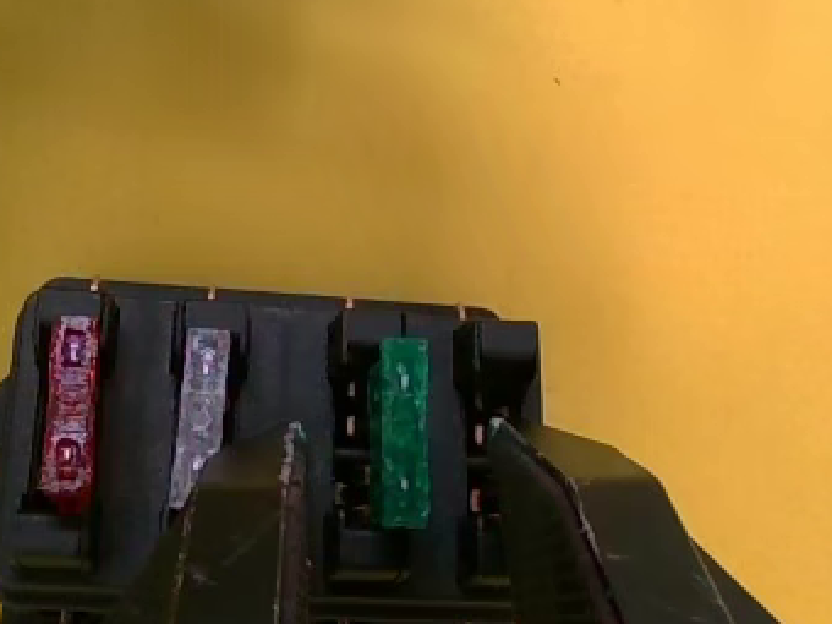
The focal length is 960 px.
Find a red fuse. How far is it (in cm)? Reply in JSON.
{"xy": [67, 453], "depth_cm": 10.6}
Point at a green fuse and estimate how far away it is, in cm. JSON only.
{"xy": [400, 380], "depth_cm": 11.1}
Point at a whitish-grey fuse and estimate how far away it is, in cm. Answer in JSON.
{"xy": [204, 378], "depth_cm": 10.9}
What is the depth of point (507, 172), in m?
0.14
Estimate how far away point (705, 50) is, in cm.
15.5
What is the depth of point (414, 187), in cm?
14.1
